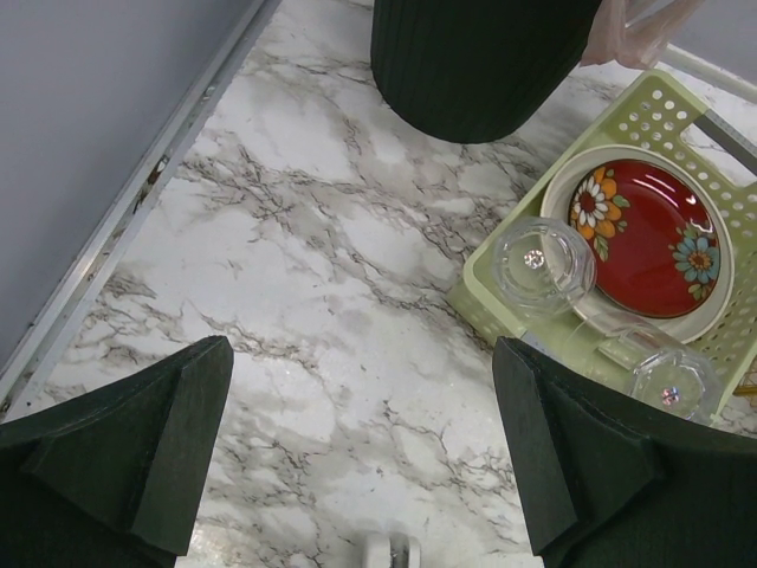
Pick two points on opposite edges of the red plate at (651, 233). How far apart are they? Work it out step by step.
Real size ≈ 15.8 cm
Edges: (614, 161), (681, 315)
Apparent size = √((681 − 614)² + (315 − 161)²) = 168 px
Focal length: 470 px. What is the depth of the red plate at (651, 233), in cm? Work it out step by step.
Distance from the camera = focal length × real size / apparent size = 470 × 15.8 / 168 = 44.2 cm
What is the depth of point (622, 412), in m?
0.08
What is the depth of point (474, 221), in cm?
44.1
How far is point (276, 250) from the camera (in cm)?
40.3
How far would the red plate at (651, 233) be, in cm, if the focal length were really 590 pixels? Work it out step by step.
Distance from the camera = focal length × real size / apparent size = 590 × 15.8 / 168 = 55.5 cm
